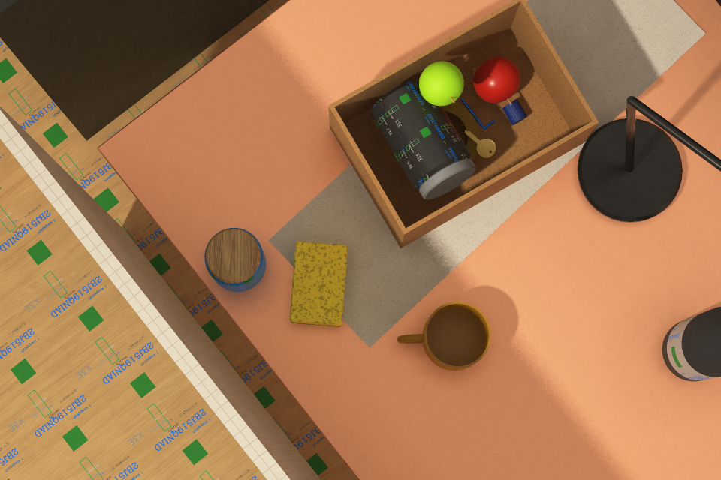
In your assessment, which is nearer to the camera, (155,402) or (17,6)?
(17,6)

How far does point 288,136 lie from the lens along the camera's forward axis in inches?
104.90

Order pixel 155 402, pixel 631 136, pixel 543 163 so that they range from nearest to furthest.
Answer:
pixel 631 136 → pixel 543 163 → pixel 155 402

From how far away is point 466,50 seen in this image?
2648 mm

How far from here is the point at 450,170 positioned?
8.222 feet

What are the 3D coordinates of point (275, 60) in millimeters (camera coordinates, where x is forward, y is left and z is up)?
(2677, 122, 257)

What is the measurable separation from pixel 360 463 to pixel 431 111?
50.2 centimetres

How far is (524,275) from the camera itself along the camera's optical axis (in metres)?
2.644

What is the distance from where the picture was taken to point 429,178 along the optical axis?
251.5 cm

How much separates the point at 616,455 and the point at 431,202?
0.439 m

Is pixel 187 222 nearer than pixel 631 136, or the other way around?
pixel 631 136

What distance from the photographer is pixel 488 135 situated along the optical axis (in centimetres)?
266.1

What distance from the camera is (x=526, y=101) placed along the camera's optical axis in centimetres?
266.7

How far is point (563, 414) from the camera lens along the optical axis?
262.3 centimetres

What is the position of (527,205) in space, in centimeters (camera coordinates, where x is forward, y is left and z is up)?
(265.6, -23.7, 4.9)

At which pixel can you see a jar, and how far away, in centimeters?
[423, 140], 251.3 centimeters

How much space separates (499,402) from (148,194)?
0.576 metres

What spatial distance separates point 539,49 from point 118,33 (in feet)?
2.474
